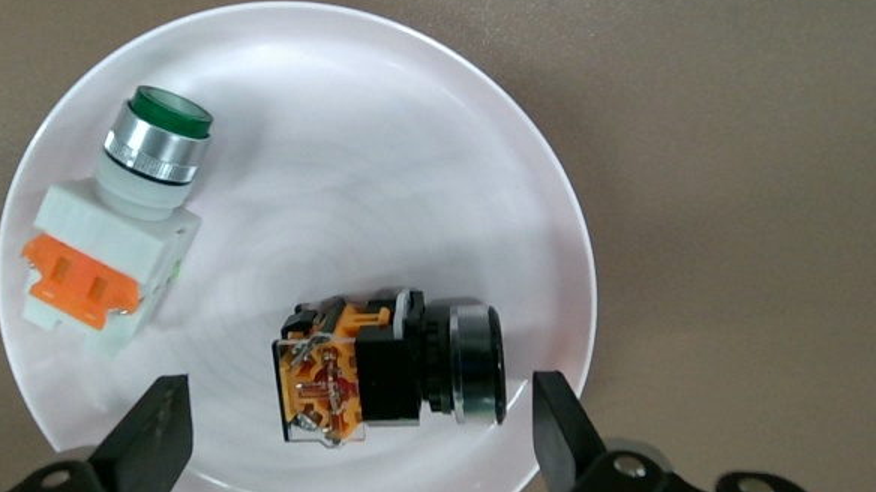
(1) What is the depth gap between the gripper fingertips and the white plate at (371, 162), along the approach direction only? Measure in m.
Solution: Looks like 0.030 meters.
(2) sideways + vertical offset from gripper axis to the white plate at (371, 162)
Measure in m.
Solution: It's 0.002 meters right and 0.060 meters up.
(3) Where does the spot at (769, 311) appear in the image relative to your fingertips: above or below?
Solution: In the image, the spot at (769, 311) is above the fingertips.
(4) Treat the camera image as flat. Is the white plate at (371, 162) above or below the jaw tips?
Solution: In the camera image, the white plate at (371, 162) is above the jaw tips.
